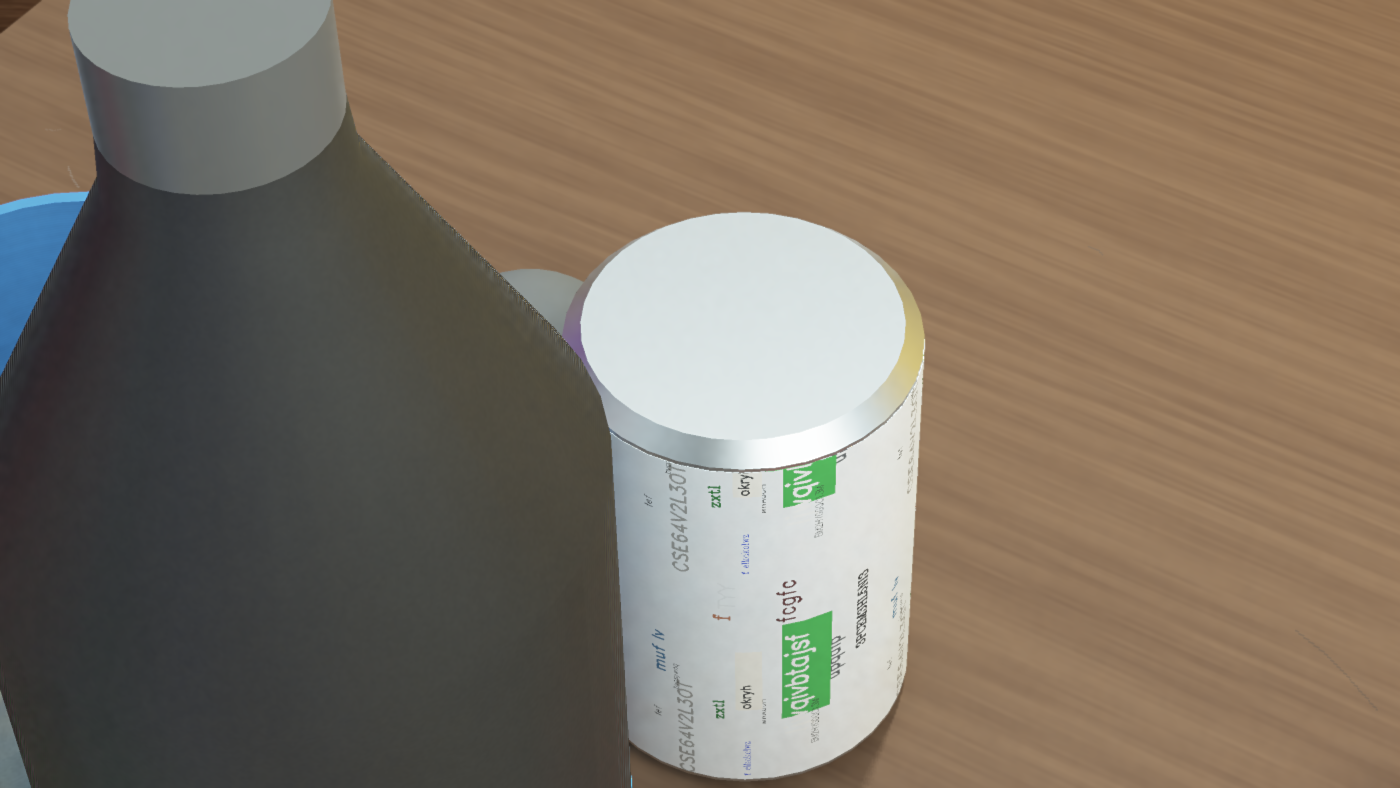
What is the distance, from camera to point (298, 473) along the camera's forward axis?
337 mm

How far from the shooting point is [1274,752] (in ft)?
2.061

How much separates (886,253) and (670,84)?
0.092m

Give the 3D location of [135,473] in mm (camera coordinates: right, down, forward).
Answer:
(-68, 10, 338)

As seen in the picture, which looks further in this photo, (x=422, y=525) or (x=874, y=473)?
(x=874, y=473)

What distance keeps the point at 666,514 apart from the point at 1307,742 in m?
0.167

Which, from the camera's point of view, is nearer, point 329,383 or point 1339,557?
point 329,383

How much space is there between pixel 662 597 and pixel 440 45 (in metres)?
0.276

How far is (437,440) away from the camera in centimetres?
34.5

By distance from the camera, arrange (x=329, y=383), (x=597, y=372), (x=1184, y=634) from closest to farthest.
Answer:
(x=329, y=383) < (x=597, y=372) < (x=1184, y=634)

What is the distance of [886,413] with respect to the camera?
0.556 metres

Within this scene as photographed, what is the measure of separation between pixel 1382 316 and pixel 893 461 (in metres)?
0.210

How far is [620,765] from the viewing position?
41.1 centimetres

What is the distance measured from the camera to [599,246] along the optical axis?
0.748 metres

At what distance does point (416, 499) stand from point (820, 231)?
25.5 centimetres

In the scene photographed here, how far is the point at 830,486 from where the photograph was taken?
557 millimetres

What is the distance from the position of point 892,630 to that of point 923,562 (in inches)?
2.37

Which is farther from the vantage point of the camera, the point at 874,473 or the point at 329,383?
the point at 874,473

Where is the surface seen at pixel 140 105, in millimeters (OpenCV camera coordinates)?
(-62, -32, 313)

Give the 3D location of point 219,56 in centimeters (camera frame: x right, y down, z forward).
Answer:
(-5.4, -3.8, 31.4)

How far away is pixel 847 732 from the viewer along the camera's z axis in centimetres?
61.9

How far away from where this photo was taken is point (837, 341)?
22.26 inches

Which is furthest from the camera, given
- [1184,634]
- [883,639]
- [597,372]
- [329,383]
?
[1184,634]
